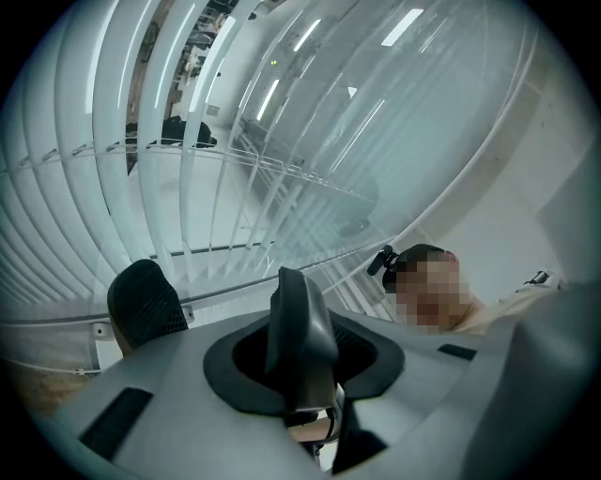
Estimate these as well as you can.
How far from the camera would you say the point at <352, 305> is? Use meters. Format: JSON
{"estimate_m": 1.70}
Where along the depth axis is the point at <354, 295>, counting from the camera? Use meters. Format: JSON
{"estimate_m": 1.70}
Measure the point at <354, 295> to the point at <352, 305>, straight line. Use meters. Format: JSON
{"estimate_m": 0.14}
